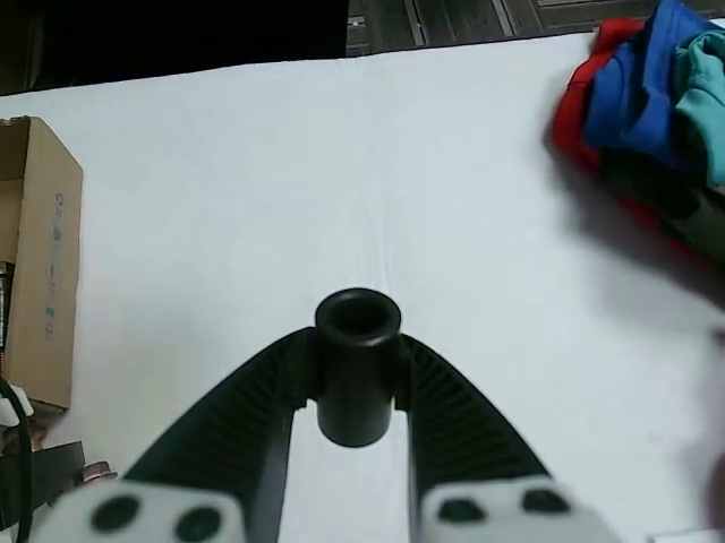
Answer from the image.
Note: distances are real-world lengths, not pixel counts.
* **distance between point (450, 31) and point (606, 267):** 124.7 centimeters
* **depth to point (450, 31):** 137.4 centimeters
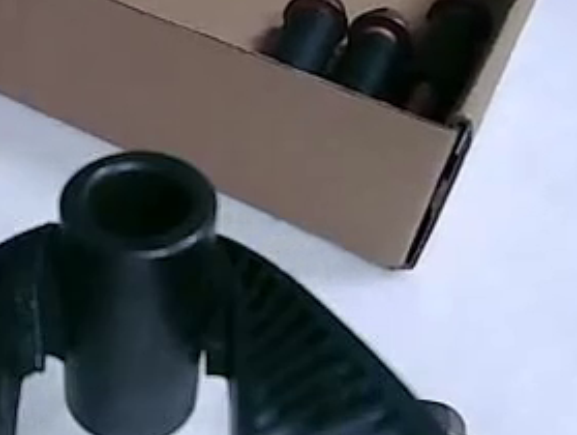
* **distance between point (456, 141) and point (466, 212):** 5.7 centimeters
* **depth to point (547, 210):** 28.3 centimeters
